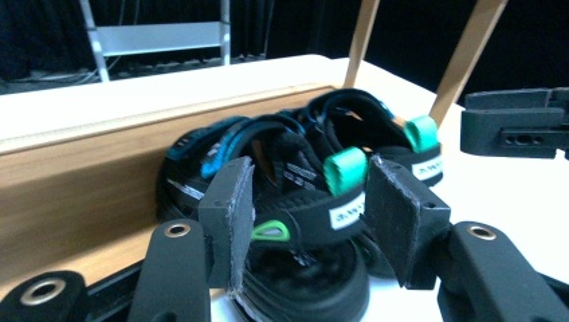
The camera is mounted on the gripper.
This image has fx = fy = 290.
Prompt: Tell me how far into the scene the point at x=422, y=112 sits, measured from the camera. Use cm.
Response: 41.9 centimetres.

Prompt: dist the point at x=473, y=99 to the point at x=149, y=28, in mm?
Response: 1873 millimetres.

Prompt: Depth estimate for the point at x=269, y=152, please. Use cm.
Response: 18.0 centimetres.

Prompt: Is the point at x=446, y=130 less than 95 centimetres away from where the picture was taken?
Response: Yes.

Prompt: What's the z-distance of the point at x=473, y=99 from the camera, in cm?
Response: 18.6 centimetres.

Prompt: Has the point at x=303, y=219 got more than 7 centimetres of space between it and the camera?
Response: Yes.

